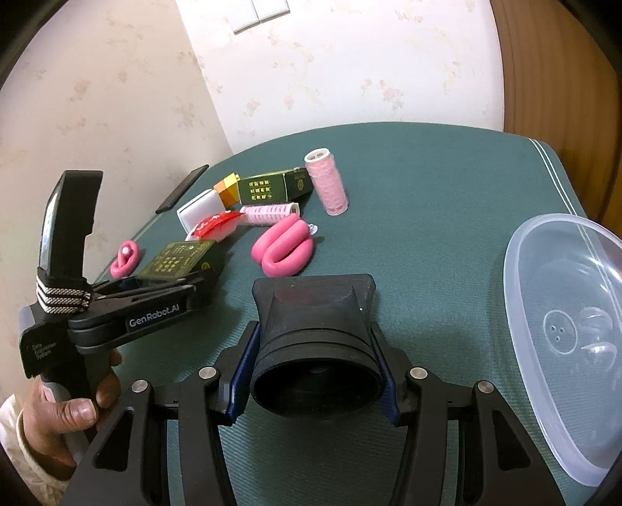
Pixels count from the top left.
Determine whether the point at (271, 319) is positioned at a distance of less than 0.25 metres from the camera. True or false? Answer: true
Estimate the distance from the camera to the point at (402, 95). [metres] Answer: approx. 0.456 metres
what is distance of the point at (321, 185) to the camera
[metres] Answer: approx. 0.230 metres
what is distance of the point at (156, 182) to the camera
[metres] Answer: approx. 0.466 metres
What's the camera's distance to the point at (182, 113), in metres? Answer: approx. 0.492 metres
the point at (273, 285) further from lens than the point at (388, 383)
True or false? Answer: true
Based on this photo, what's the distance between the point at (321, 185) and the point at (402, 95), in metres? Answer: approx. 0.462 metres
